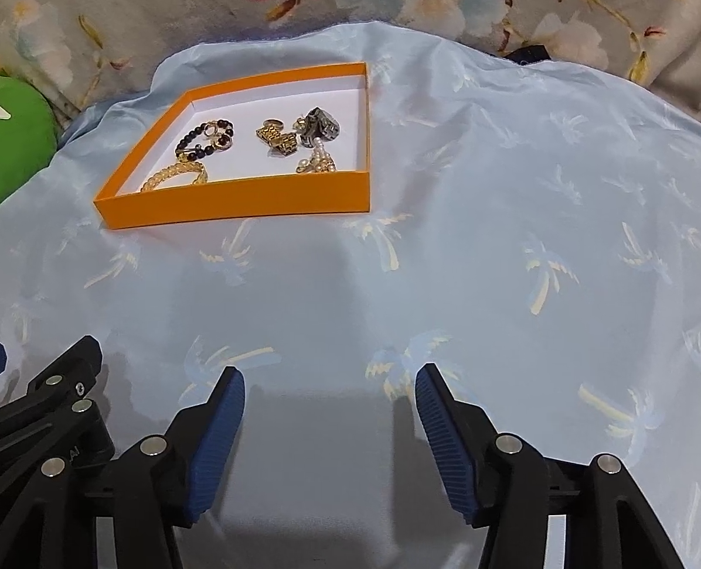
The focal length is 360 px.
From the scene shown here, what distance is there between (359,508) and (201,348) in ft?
0.333

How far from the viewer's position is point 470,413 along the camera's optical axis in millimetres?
88

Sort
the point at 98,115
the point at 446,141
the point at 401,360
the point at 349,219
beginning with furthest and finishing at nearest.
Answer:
the point at 98,115
the point at 446,141
the point at 349,219
the point at 401,360

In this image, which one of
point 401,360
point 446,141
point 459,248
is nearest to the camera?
point 401,360

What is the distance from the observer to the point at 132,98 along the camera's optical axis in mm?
421

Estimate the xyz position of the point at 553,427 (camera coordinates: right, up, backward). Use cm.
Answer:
(8.2, -5.7, -12.1)

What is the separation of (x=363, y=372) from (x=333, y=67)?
31.7 cm

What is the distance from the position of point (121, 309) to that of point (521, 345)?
0.693 ft

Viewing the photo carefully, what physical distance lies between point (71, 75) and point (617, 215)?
0.714 metres

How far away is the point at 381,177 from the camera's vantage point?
24.6 cm

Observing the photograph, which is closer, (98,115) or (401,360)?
(401,360)

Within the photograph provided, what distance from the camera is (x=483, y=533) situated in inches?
3.82

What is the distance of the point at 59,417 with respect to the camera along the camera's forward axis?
72mm

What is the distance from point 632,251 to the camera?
185mm

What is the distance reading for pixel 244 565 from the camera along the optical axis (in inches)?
3.68

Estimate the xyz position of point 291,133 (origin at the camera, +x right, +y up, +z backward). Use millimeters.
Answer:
(-47, 124, -278)

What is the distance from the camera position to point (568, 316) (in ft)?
0.515

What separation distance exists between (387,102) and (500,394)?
0.293 m

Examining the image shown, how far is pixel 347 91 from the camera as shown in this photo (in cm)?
34.2

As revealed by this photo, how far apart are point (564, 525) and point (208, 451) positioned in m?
0.123

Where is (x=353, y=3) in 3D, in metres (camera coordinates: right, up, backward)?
(0.010, 0.354, -0.357)

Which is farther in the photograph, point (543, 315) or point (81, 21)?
point (81, 21)

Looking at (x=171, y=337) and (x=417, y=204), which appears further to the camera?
(x=417, y=204)
